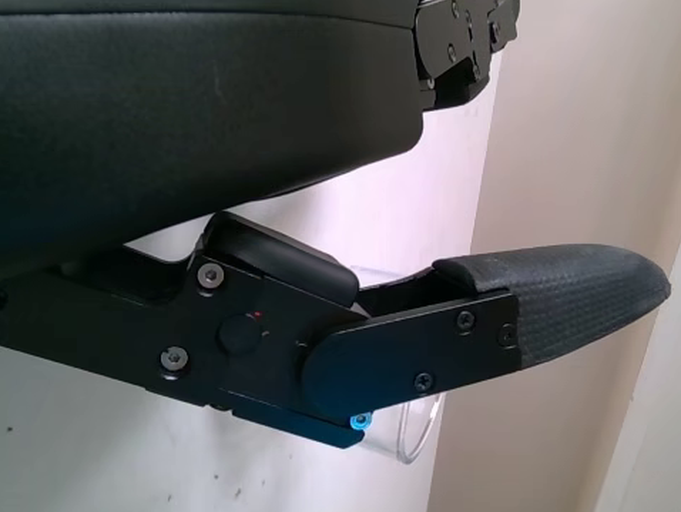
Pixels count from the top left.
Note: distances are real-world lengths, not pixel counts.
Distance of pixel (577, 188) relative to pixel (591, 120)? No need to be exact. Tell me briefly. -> Straight-line distance, pixel (591, 120) to pixel (577, 188): 3 in.
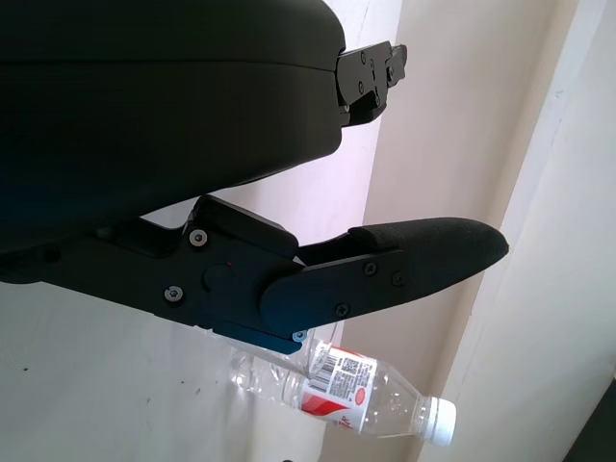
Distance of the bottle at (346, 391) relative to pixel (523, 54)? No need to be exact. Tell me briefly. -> Straight-line distance, pixel (523, 54) to the bottle at (346, 391): 18 in.
